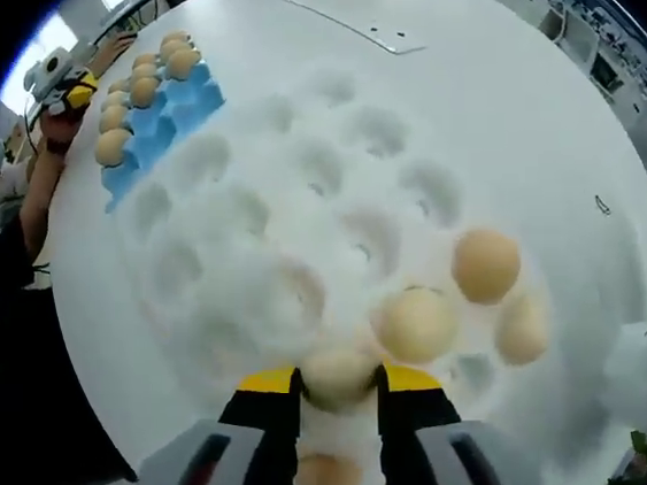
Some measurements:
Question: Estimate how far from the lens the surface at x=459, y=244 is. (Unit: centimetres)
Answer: 12.4 centimetres

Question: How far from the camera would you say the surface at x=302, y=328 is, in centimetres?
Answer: 12.4 centimetres

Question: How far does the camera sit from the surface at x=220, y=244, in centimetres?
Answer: 13.8 centimetres

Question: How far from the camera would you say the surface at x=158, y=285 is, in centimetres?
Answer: 13.7 centimetres

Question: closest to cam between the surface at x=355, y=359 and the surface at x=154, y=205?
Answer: the surface at x=355, y=359

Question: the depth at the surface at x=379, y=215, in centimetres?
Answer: 13.3 centimetres

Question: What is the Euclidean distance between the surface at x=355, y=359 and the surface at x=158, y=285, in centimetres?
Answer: 13.6 centimetres

